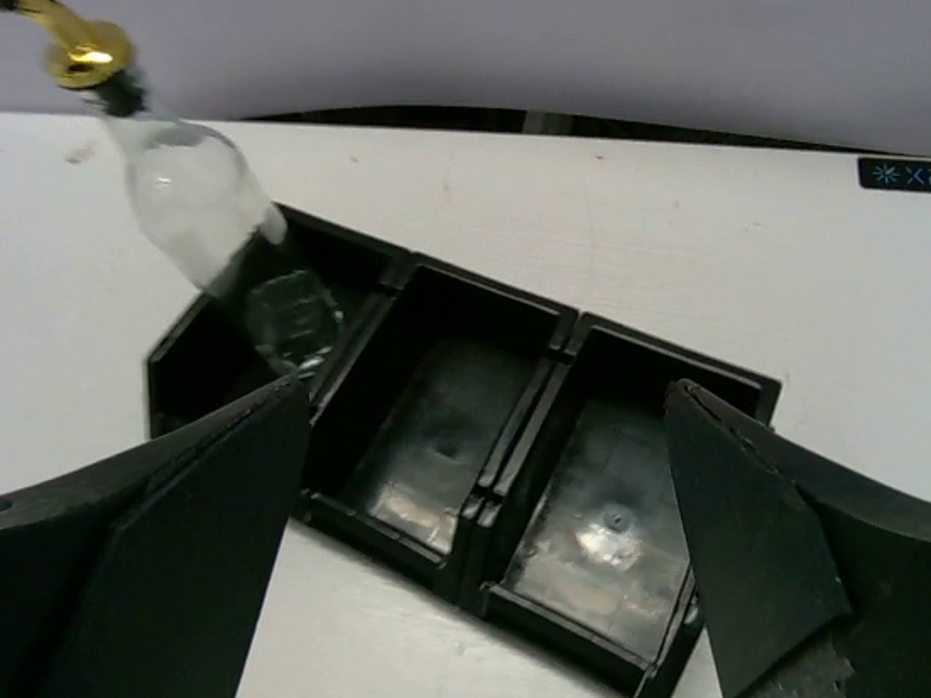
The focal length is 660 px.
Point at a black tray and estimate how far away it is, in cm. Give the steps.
Pixel: (534, 386)
Opposite edges: (432, 588), (536, 297)
Size in the image = sqrt((536 - 432)**2 + (588 - 297)**2) = 309 px
Physical size ~ 17.8 cm
Depth = focal length * physical size / size in the image = 660 * 17.8 / 309 = 38.0 cm
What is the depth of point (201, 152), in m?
0.331
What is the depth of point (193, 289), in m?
0.544
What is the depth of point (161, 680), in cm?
8.9
